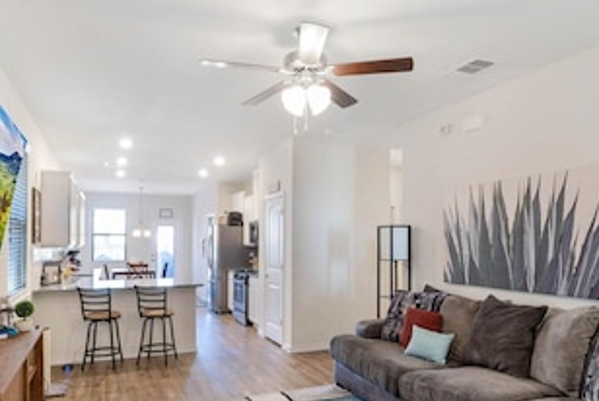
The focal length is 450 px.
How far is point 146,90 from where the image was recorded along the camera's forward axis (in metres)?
4.17

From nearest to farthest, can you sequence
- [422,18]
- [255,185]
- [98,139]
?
1. [422,18]
2. [98,139]
3. [255,185]

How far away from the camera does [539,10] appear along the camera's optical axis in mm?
2903

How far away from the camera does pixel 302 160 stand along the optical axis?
6.09 metres

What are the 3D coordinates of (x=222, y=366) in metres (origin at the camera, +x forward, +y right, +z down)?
(5.17, -0.94, 2.05)

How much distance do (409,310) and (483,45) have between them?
224cm

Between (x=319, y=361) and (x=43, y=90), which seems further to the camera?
(x=319, y=361)

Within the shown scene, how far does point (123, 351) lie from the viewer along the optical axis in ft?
17.9

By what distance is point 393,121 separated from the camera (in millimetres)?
5389

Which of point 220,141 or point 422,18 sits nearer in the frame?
point 422,18

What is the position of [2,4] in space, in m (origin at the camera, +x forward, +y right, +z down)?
(2.78, -1.76, -1.12)

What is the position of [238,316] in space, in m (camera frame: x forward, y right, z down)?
(8.35, -1.20, 2.29)

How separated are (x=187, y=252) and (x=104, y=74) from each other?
9130 mm

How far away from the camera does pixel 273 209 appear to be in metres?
6.61

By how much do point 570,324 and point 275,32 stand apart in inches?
109

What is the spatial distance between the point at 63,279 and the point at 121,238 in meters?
5.64

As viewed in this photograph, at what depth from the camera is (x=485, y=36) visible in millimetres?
3228

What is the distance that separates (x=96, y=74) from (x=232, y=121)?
165 centimetres

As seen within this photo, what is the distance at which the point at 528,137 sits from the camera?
12.6 ft

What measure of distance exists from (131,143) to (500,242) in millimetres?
4807

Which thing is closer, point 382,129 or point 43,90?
point 43,90

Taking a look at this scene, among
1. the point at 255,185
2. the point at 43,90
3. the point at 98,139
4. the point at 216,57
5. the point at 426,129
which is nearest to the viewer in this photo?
the point at 216,57

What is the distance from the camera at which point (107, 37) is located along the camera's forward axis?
3181mm
